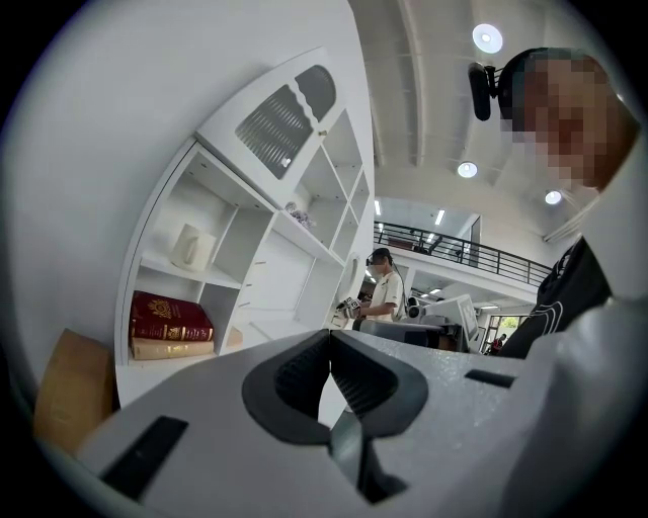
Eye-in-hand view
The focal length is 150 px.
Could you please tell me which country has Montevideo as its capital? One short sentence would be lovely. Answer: Montevideo is the capital of Uruguay.
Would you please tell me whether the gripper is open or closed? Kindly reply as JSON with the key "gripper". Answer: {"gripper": "closed"}
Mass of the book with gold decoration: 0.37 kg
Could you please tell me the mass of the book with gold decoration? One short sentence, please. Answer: The book with gold decoration has a mass of 0.37 kg.
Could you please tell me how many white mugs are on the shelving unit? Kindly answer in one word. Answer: One
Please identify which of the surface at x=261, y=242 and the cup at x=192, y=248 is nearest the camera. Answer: cup at x=192, y=248
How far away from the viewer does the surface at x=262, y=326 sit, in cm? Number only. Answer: 73.6
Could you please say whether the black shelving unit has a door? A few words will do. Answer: Yes, but the unit is white.
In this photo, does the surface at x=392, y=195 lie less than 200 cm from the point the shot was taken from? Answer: no
